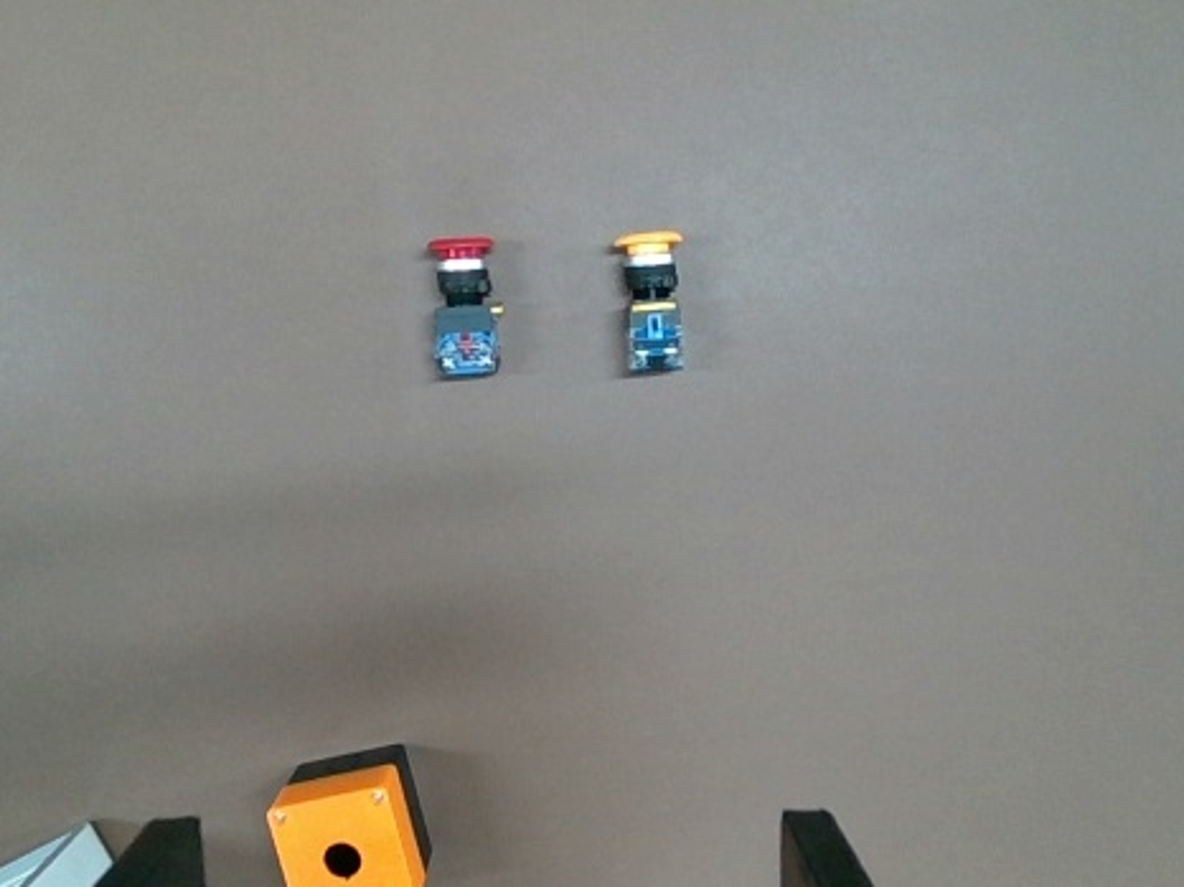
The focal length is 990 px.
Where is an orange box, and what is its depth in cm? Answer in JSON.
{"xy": [344, 819], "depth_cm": 56.7}
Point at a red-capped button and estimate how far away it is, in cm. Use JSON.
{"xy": [453, 247], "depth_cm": 54.9}
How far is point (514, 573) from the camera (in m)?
0.60
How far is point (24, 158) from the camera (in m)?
0.57
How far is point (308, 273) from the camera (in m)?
0.58
